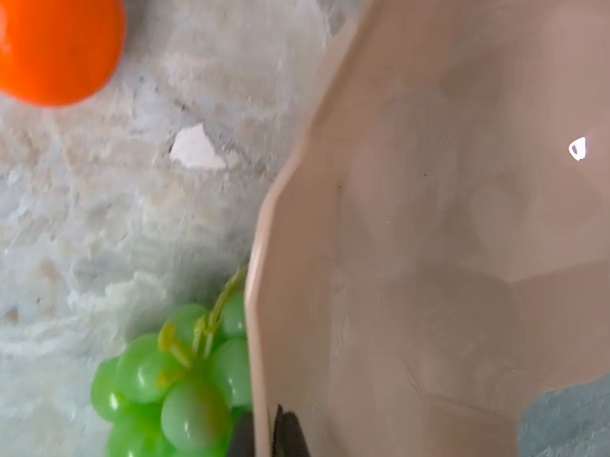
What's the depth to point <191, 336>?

0.142 meters from the camera.

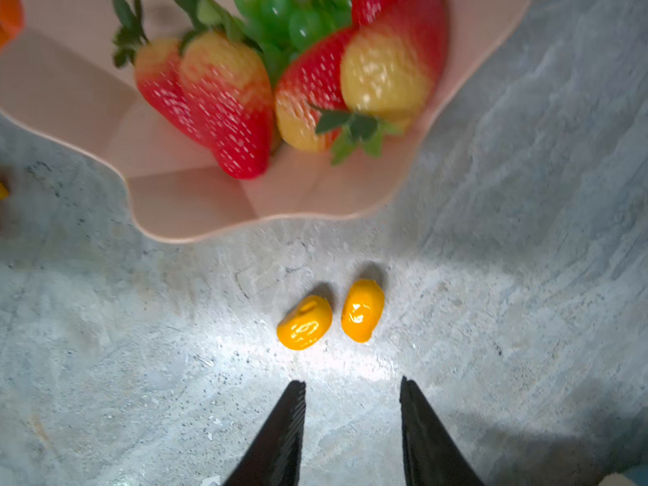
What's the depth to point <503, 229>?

0.164 meters from the camera.

